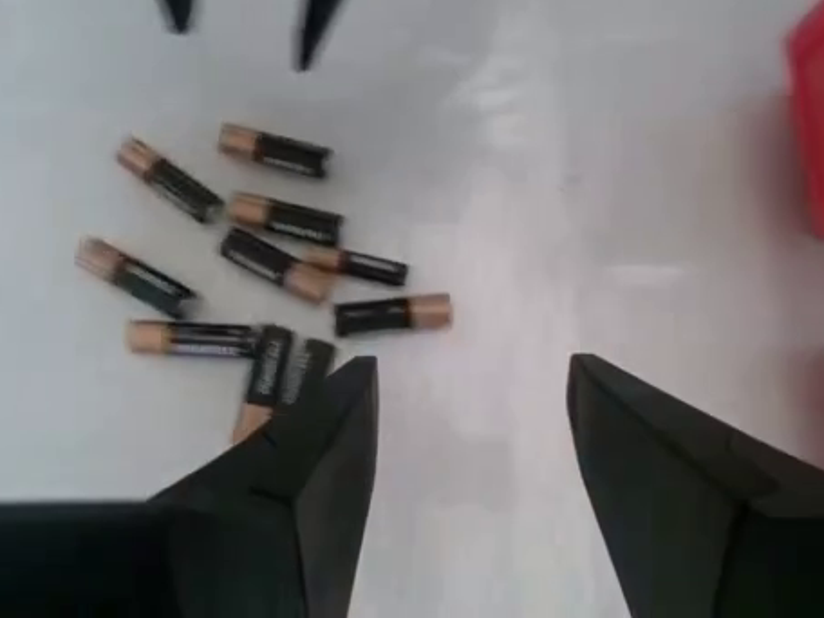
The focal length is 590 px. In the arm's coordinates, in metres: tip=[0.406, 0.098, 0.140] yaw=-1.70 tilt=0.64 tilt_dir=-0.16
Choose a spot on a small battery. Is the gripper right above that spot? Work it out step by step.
Small battery: pixel (295, 156)
Going straight down, the gripper lands at: (438, 428)
Error right in the image ≈ -0.061 m
Error up in the image ≈ 0.113 m
Image right, in the arm's axes = (cos(yaw), sin(yaw)) = (cos(-1.70), sin(-1.70)) = (-0.129, -0.992)
Image up, in the arm's axes = (-sin(yaw), cos(yaw)) = (0.992, -0.129)
Move = error right × image right + error up × image up = -0.061 × (-0.129, -0.992) + 0.113 × (0.992, -0.129) = (0.120, 0.046) m
Goal = tip + move = (0.406, 0.098) + (0.120, 0.046) = (0.526, 0.144) m
Length of the move = √(0.120² + 0.046²) = 0.129 m
Lined up (within 0.02 m)? 0.129 ≥ 0.02, so no
